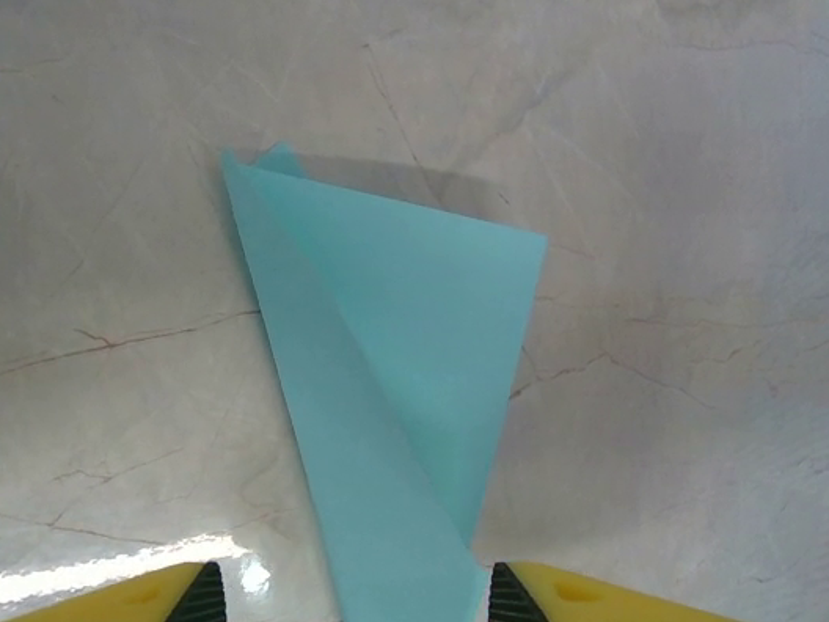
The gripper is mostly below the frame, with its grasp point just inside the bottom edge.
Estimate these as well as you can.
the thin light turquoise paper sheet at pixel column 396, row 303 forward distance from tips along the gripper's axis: 3.4in
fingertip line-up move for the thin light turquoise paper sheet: right: 0.5in / up: 0.5in
